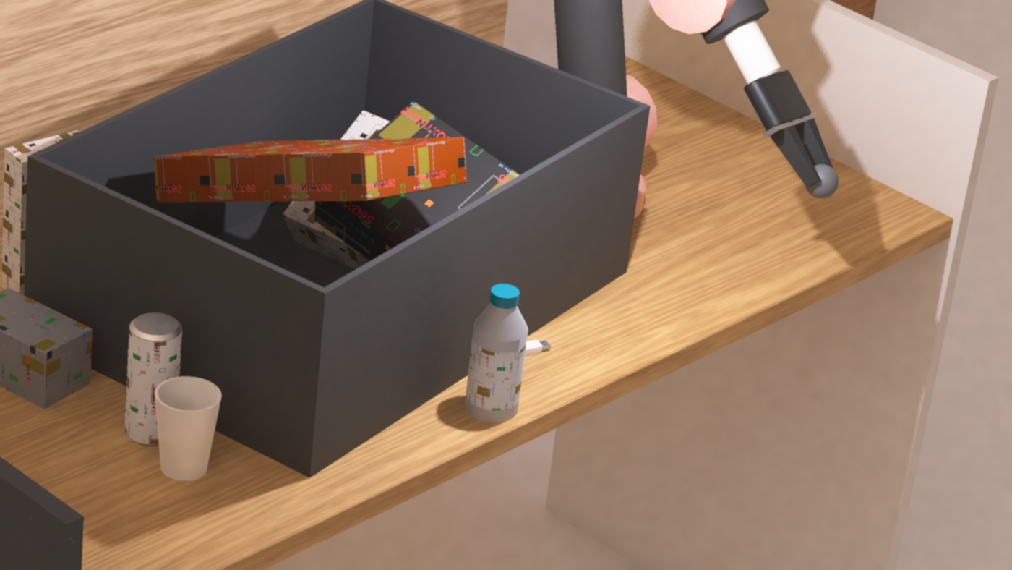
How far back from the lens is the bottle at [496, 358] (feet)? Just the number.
10.1

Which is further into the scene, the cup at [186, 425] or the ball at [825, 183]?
ball

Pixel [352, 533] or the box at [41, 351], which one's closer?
box at [41, 351]

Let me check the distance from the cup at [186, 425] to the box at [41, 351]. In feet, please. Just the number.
0.7

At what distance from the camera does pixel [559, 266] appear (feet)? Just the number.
10.7

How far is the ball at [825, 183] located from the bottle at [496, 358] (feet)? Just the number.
1.7

